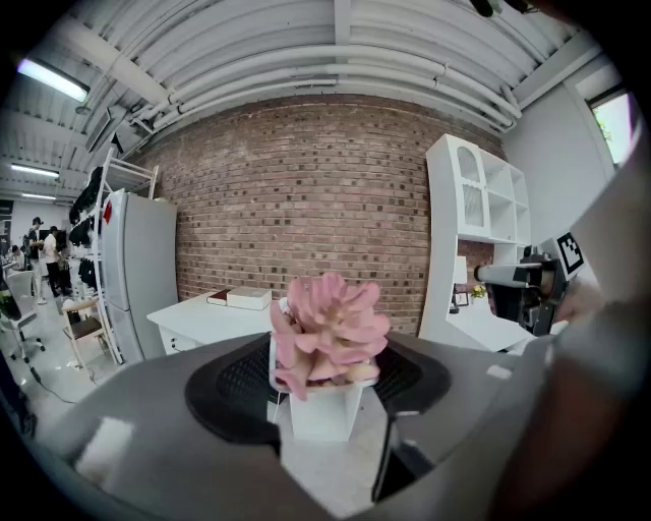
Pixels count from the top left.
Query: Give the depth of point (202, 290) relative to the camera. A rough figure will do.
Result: 45 inches.
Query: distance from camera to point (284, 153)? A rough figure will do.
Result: 41 inches.
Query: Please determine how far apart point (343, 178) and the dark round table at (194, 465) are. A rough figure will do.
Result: No dark round table in this image.
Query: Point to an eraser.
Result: Eraser not visible.
